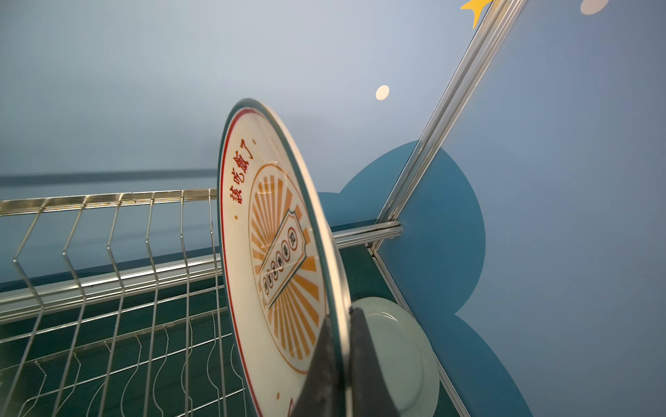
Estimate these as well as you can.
quick check: the spot at (543, 68) or the spot at (298, 215) closer to cam? Tell me briefly. The closer one is the spot at (298, 215).
Now determine: the spot at (300, 267) or the spot at (181, 93), which is farther from the camera? Tell me briefly. The spot at (181, 93) is more distant.
Would you say the spot at (527, 164) sits under 840 mm away from the camera? Yes or no? yes
Work out how far the spot at (391, 272) is from the camera's viewpoint. Tell me briefly. About 693 mm from the camera.
I need the actual distance from the spot at (300, 267) to the spot at (527, 164), not the on-screen one. Tell me briefly. About 428 mm, straight-line.
